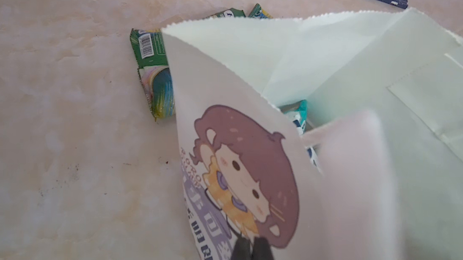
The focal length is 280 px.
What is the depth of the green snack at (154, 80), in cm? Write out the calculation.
True size ~ 12.3 cm
Opposite edges: (144, 30), (163, 118)
Size in pixels = sqrt((163 - 144)**2 + (118 - 30)**2) = 90 px
Distance = focal length * true size / size in pixels = 280 * 12.3 / 90 = 38.3 cm
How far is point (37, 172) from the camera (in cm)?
30.6
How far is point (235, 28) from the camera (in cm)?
12.1
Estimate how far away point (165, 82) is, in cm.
35.4
